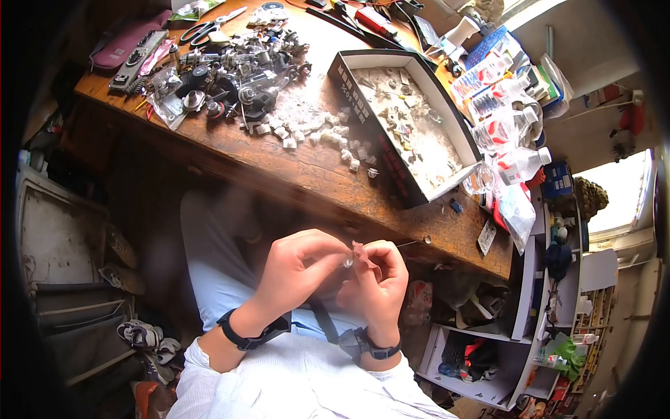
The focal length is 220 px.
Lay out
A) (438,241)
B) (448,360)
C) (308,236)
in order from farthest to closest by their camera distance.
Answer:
1. (448,360)
2. (438,241)
3. (308,236)

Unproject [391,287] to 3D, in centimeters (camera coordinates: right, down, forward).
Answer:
(6.1, 10.0, 25.9)

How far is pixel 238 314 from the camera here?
23.0 centimetres

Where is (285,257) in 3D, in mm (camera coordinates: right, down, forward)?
(-62, 51, 221)

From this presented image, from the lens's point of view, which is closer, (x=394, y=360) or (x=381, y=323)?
(x=381, y=323)

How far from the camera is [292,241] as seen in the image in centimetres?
23.0

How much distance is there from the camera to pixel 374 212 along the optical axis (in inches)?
13.65

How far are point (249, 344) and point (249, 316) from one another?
0.207 ft

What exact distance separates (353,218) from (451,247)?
216 millimetres

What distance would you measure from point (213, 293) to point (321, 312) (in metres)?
0.272

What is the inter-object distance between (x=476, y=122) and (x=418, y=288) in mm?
1036

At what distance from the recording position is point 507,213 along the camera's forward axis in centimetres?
43.8

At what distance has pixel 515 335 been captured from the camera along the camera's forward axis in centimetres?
73.8

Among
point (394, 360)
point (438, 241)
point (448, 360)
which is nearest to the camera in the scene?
point (394, 360)

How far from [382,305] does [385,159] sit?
227mm

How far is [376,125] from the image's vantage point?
1.047ft

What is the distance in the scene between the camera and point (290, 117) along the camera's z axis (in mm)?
317

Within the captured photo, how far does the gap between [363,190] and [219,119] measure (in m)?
0.261

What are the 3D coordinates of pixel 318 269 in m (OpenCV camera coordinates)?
(-0.029, 0.069, 0.240)

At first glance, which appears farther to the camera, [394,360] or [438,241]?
[438,241]

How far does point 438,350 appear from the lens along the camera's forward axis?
48.51 inches

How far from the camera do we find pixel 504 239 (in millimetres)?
512

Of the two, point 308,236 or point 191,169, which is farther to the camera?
point 191,169
